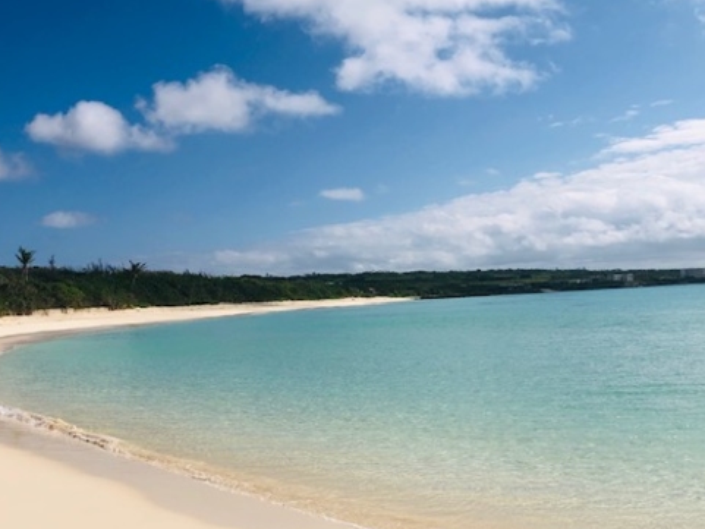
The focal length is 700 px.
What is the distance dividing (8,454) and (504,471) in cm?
676

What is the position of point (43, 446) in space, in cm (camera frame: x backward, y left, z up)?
(-1040, 472, -277)

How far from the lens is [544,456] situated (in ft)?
32.4

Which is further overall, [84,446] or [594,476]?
[84,446]

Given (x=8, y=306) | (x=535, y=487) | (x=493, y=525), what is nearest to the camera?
(x=493, y=525)

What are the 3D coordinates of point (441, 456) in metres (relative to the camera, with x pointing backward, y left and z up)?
(-9.96, -1.27, -2.74)

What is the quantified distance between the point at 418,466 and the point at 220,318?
66.6 metres

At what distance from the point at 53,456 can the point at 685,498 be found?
8.05m

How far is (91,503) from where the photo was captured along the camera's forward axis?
710 centimetres

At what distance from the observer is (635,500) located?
301 inches

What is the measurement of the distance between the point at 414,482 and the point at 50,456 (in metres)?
5.12

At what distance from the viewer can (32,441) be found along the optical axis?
35.2 ft

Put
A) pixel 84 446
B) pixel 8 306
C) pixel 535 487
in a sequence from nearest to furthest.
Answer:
1. pixel 535 487
2. pixel 84 446
3. pixel 8 306

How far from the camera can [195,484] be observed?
825cm

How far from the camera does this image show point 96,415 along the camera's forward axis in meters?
14.1

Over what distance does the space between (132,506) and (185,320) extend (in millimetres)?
66938

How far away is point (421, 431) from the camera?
39.1ft

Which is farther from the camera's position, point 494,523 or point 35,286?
point 35,286

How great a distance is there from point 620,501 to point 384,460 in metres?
3.25

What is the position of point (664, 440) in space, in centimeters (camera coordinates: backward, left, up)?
(-1083, -473, -268)

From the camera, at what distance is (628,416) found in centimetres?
1314

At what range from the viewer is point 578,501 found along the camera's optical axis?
7637 mm
